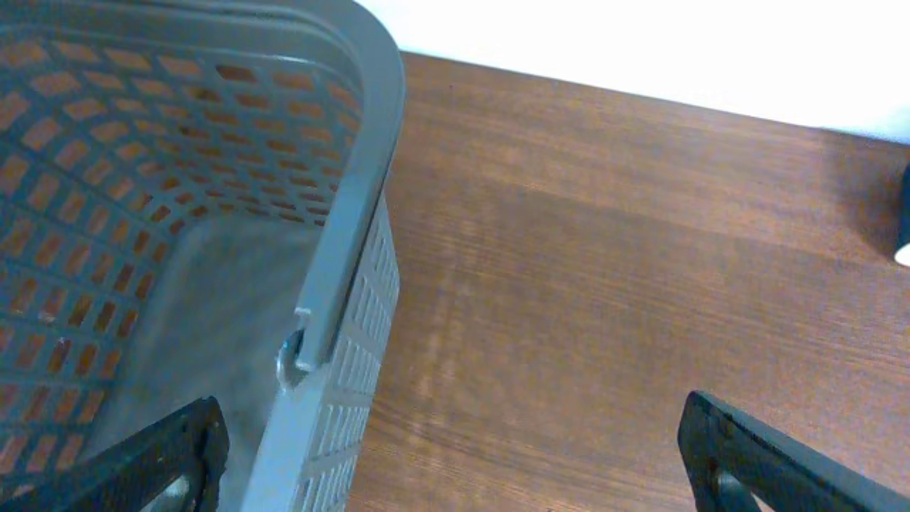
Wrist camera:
- the 3d offset from hand to the grey perforated basket near column 201, row 114 in hand frame
(in cm) Digits only. Count right and up and forward as positive.
= -17.8, 2.1, 25.8
